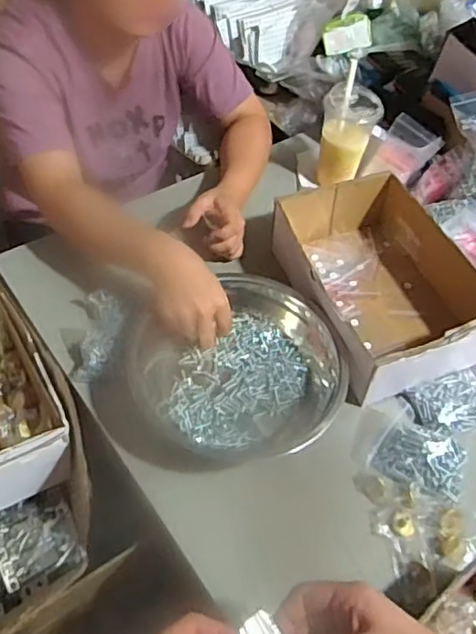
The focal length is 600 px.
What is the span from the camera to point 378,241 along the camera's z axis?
0.914 metres

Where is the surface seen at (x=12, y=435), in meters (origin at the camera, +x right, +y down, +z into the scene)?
(-0.275, 0.142, 0.753)

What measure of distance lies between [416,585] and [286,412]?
22.0cm

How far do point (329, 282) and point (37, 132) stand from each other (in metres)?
0.485

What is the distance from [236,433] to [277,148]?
555 millimetres

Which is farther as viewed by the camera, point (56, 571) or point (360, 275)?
point (360, 275)

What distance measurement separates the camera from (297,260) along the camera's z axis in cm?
78.8

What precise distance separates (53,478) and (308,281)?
40.9 cm

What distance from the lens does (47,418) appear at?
30.60 inches

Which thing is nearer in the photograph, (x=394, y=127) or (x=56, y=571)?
(x=56, y=571)

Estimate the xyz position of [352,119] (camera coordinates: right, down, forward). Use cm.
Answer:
(18.0, -31.1, 91.9)

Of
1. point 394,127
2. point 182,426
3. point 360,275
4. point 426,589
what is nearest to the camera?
point 426,589

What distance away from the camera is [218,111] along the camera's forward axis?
990 millimetres

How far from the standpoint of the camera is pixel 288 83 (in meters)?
1.227

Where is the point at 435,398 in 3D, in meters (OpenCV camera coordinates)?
(0.238, 0.095, 0.749)

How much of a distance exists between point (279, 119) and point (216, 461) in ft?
2.674

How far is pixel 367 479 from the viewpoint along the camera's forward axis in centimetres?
69.5

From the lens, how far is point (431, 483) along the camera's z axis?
693 mm

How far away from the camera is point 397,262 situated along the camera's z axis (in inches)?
35.55

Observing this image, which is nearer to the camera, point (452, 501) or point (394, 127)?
point (452, 501)

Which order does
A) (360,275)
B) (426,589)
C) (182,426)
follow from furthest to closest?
(360,275) → (182,426) → (426,589)

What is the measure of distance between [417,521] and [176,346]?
335mm

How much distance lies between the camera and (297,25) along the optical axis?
1.270 metres
